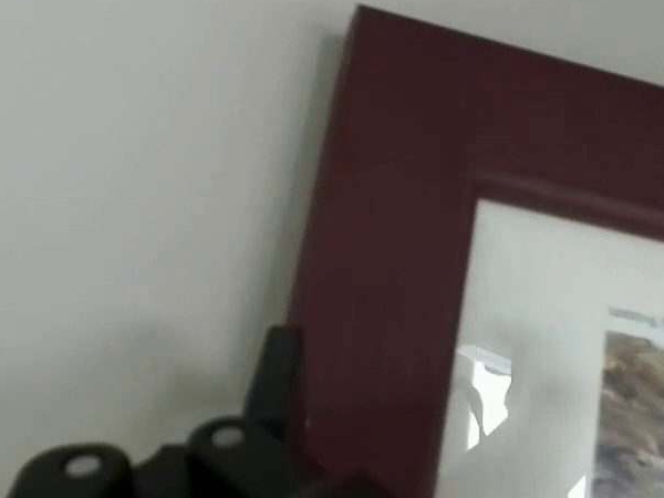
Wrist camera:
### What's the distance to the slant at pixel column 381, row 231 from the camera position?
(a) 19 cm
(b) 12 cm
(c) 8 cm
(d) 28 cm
(a) 19 cm

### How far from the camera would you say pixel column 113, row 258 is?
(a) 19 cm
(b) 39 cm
(a) 19 cm

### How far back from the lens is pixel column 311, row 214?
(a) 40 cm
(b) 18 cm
(b) 18 cm

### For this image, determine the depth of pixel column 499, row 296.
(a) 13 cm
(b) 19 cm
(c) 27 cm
(b) 19 cm

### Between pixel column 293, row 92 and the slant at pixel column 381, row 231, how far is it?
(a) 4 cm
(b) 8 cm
(a) 4 cm

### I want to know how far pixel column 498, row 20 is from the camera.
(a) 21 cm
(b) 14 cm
(a) 21 cm

